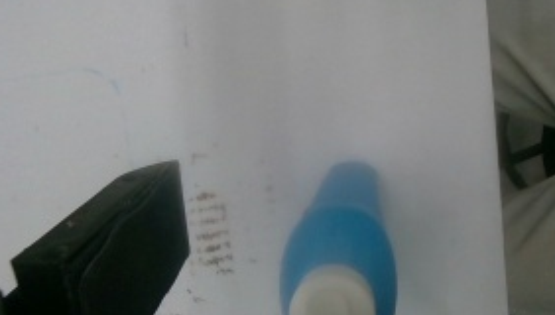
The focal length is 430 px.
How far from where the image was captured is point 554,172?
20.01 inches

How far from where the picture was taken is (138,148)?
376 mm

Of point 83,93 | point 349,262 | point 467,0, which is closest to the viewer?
point 349,262

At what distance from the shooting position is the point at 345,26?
32.6cm

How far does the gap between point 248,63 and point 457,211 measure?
204mm

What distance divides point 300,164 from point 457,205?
0.427 feet

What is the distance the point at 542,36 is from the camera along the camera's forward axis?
1.324 ft

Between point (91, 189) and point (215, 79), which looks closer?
point (215, 79)

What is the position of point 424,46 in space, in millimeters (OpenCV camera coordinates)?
(113, -86, 315)

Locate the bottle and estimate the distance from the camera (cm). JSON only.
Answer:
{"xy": [341, 276], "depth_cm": 16.0}

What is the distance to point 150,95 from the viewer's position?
367 millimetres

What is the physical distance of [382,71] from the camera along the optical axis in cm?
32.4

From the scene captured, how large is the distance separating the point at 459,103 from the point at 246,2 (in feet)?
0.60

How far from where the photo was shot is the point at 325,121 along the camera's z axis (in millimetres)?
339

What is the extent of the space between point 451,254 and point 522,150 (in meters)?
0.66

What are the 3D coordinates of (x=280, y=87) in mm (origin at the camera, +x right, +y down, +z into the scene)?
(3, -56, 343)

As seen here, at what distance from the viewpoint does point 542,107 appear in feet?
1.46
